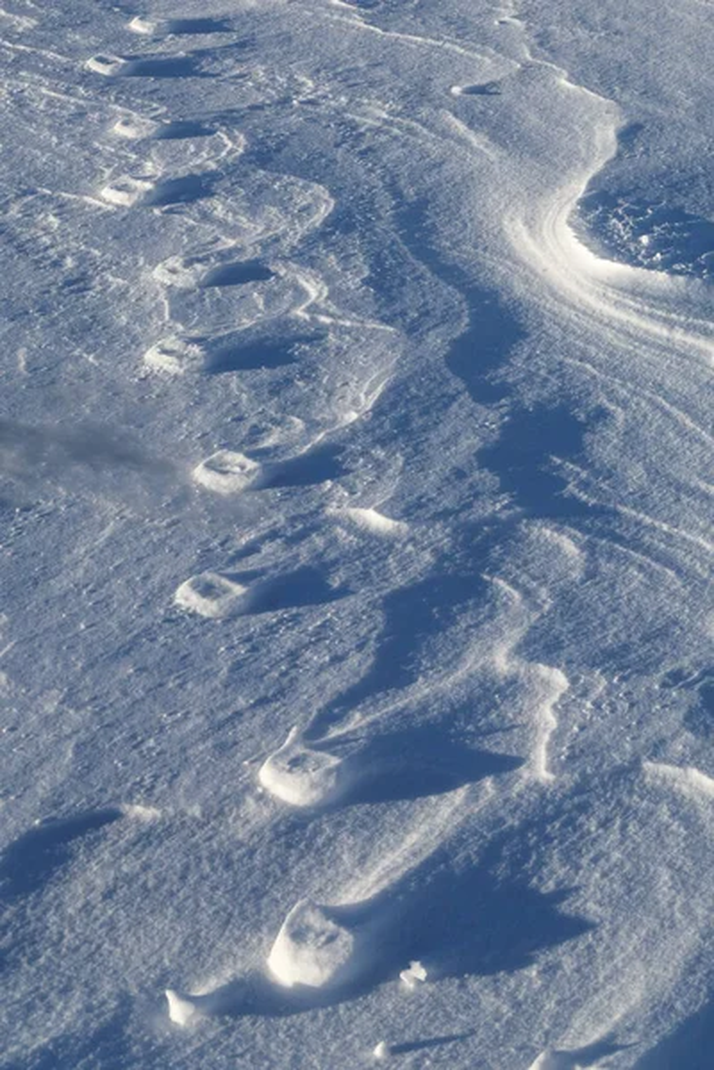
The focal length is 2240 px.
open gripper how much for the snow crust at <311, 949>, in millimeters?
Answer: 90 mm wide.
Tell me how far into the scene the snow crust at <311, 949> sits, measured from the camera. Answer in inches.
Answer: It's 90.7 in away.
